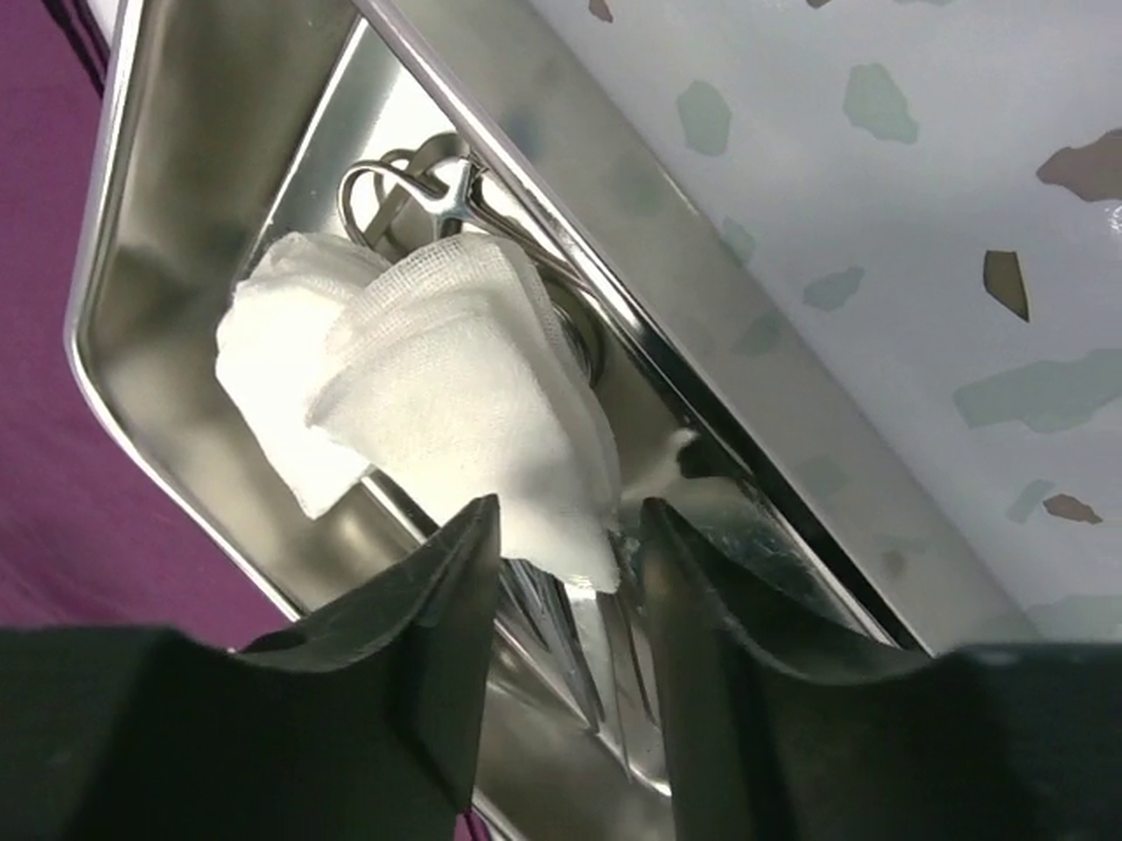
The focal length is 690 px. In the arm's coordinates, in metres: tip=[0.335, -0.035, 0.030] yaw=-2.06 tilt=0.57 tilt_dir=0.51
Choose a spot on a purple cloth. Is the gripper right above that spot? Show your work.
Purple cloth: pixel (99, 547)
Where the gripper would land: (568, 514)
Offset right in the image ≈ -0.314 m
Offset up in the image ≈ -0.167 m
Image right, in the arm's axes = (cos(yaw), sin(yaw)) = (cos(-2.06), sin(-2.06)) = (-0.470, -0.883)
Image up, in the arm's axes = (-sin(yaw), cos(yaw)) = (0.883, -0.470)
Move = offset right × image right + offset up × image up = -0.314 × (-0.470, -0.883) + (-0.167) × (0.883, -0.470) = (0.000, 0.356) m
Target = tip + move = (0.335, -0.035) + (0.000, 0.356) = (0.335, 0.321) m
Distance to move = √(0.000² + 0.356²) = 0.356 m
Lined up (within 0.02 m)? 0.356 ≥ 0.02, so no
